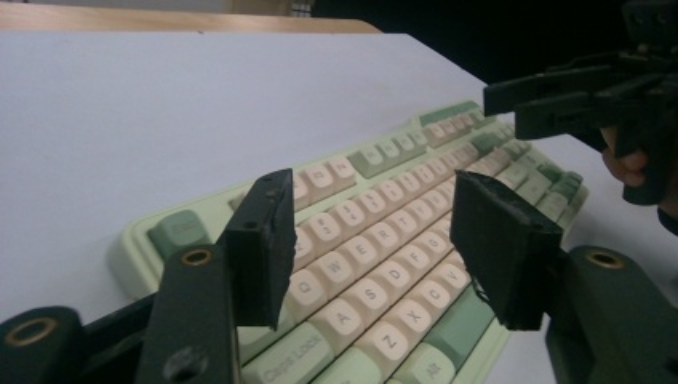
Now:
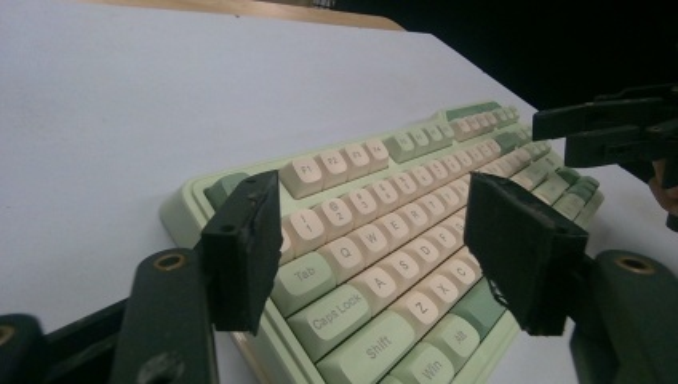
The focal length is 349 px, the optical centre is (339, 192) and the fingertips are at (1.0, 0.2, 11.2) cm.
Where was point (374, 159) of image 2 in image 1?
[339, 178]
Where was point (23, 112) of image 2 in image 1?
out of view
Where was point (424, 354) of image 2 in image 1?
out of view
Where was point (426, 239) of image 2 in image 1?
[395, 261]
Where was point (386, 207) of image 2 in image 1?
[351, 229]
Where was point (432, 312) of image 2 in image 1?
[401, 346]
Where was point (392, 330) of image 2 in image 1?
[356, 372]
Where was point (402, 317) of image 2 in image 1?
[367, 356]
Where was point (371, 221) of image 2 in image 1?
[336, 247]
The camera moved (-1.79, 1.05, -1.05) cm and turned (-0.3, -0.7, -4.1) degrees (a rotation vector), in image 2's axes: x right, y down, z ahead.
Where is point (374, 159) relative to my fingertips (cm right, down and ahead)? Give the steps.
In image 1: (339, 178)
Lens distortion: small
Without the rotation = (339, 178) rotated by (0.3, 0.7, 4.1) degrees = (344, 176)
Parallax in x = 344 − 374 = -30 px
Pixels from centre = 344 − 339 = 5 px
Depth = (focal length × move right − pixels from centre × move ahead) ÷ parallax = (349 × (-1.79) − 5 × (-1.05)) ÷ (-30) = (-624.71 − (-5.25)) ÷ (-30) = -619.46 ÷ (-30) = 20.6 cm
Right of the camera = (x − centre x) × depth ÷ focal length = (374 − 339) × 20.6 ÷ 349 = 2.1 cm
Down from the camera = (y − centre y) × depth ÷ focal length = (159 − 192) × 20.6 ÷ 349 = -1.9 cm
From the fingertips = (right, down, depth) − fingertips = (2.1, -1.9, 20.6) − (1.0, 0.2, 11.2) = (1.1, -2.1, 9.4) cm
Between the fingers? no
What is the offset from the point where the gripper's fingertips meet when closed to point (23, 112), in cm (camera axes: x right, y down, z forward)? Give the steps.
In image 1: out of view, so can't triangulate
Depth ≈ 18.0 cm
Right of the camera ≈ -16.5 cm
Down from the camera ≈ -4.2 cm
From the fingertips = (right, down, depth) − fingertips = (-16.5, -4.2, 18.0) − (1.0, 0.2, 11.2) = (-17.5, -4.4, 6.8) cm
Between the fingers? no
